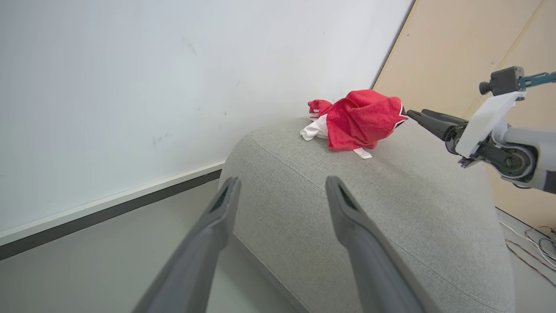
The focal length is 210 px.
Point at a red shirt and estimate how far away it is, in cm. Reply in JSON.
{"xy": [360, 119], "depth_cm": 40.5}
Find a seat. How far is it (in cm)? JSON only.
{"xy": [390, 209], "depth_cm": 33.3}
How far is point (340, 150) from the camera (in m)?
0.42
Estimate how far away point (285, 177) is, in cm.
38.4
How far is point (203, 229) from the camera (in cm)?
7.5
